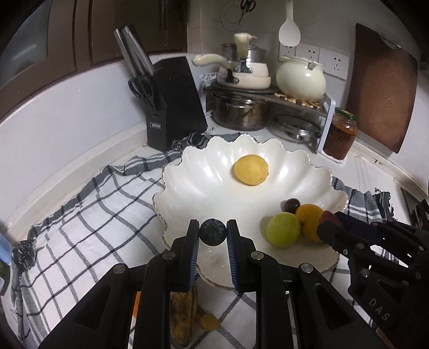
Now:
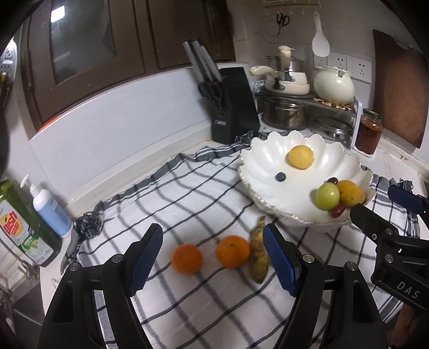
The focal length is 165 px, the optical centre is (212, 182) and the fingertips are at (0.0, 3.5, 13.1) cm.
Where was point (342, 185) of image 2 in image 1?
[305, 212]
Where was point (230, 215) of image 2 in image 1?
[151, 253]
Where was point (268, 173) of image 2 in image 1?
[205, 192]
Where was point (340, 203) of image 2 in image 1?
[301, 238]
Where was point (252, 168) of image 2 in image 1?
[181, 189]
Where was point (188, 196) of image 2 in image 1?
[109, 224]
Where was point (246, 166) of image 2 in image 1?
[170, 188]
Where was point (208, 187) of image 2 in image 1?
[131, 213]
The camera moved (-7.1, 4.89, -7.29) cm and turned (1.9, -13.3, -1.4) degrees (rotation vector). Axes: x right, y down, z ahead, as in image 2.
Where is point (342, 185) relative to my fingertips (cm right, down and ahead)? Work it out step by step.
Same point in image 1: (305, 212)
Lens distortion: too large to triangulate
Depth by eye ≈ 24.0 cm
Right of the camera ≈ 24.4 cm
Down from the camera ≈ 0.5 cm
Offset = (right, down, depth) - fingertips = (24.4, 0.5, 24.0) - (0.0, 3.5, 13.1) = (24.4, -3.0, 10.9) cm
If I closed now, would that point be between the fingertips? no
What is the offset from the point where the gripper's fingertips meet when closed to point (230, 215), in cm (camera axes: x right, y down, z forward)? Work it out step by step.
Same point in image 1: (151, 253)
Lens distortion: too large to triangulate
Depth by eye ≈ 29.4 cm
Right of the camera = (x - centre x) * depth / focal length = (230 - 212) * 29.4 / 165 = 3.2 cm
Down from the camera = (y - centre y) * depth / focal length = (215 - 182) * 29.4 / 165 = 5.9 cm
Offset = (right, down, depth) - fingertips = (3.2, 5.9, 29.4) - (0.0, 3.5, 13.1) = (3.2, 2.4, 16.3) cm
If I closed now, would that point be between the fingertips? no
